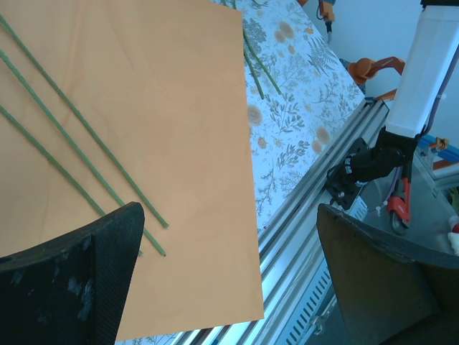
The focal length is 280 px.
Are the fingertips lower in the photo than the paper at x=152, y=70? Yes.
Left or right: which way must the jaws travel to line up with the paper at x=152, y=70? Left.
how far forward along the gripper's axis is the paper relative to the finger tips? About 31.0 cm.
